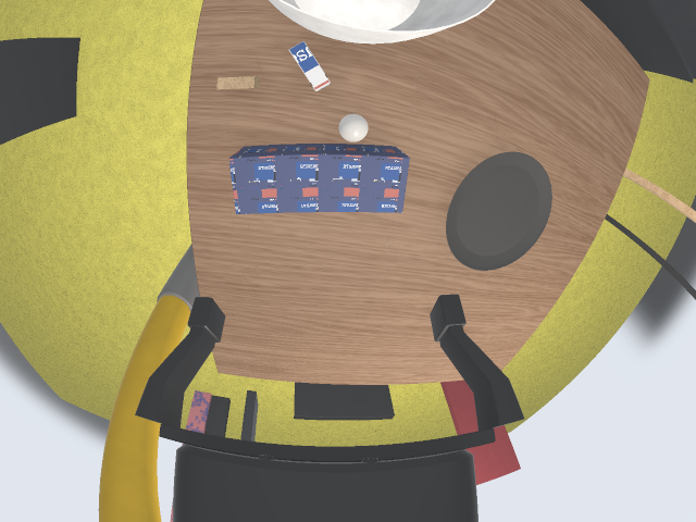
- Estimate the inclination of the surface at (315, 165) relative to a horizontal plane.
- 0 deg.
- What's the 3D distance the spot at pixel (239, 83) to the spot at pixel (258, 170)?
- 4.8in.
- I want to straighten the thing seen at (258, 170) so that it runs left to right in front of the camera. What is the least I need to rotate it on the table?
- 2 deg.
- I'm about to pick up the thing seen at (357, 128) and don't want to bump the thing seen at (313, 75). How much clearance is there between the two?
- 2.0in.
